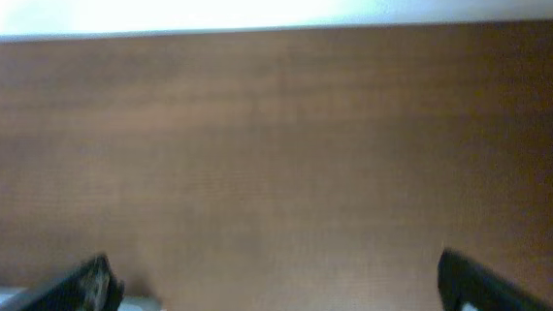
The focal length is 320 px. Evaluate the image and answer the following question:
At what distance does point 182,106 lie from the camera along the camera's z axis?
419 mm

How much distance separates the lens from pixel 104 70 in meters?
0.427

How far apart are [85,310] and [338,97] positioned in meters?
0.396

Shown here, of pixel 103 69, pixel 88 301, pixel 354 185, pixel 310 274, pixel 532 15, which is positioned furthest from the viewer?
pixel 532 15

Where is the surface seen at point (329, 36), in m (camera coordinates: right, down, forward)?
(0.075, -0.171, 0.456)

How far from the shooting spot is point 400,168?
409 millimetres

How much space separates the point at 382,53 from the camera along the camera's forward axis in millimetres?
452

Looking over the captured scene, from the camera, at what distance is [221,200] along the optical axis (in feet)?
1.275

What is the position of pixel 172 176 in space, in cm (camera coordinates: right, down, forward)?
(-13.3, 2.7, 39.3)

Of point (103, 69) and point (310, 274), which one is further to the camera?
point (103, 69)

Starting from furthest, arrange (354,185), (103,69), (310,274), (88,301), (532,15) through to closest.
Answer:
1. (532,15)
2. (103,69)
3. (354,185)
4. (310,274)
5. (88,301)

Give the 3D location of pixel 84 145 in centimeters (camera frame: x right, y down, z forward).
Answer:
(-25.1, -1.3, 39.9)

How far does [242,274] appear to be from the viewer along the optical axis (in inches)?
14.45

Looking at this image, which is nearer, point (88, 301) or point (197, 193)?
point (88, 301)

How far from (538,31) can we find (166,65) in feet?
1.771

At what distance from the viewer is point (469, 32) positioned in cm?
46.7

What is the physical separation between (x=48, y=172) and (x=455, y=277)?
1.493ft

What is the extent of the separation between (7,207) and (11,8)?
9.86 inches

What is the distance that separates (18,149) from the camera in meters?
0.394

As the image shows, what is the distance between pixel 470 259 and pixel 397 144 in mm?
161

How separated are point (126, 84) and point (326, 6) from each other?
292 mm

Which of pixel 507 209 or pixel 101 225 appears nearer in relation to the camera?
pixel 101 225

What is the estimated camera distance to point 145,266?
364 mm
